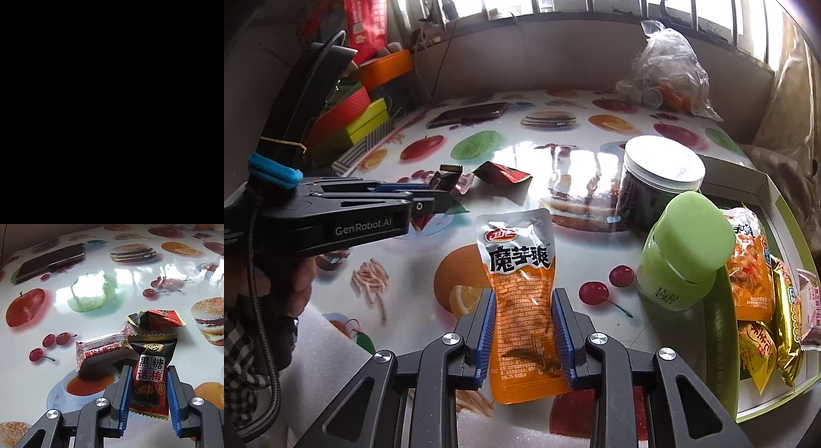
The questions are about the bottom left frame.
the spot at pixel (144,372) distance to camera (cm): 10.8
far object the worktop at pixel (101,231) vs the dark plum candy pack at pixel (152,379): worktop
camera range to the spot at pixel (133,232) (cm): 34.0
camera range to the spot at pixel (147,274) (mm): 231
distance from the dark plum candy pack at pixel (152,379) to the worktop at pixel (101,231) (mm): 405
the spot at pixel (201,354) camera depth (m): 0.148
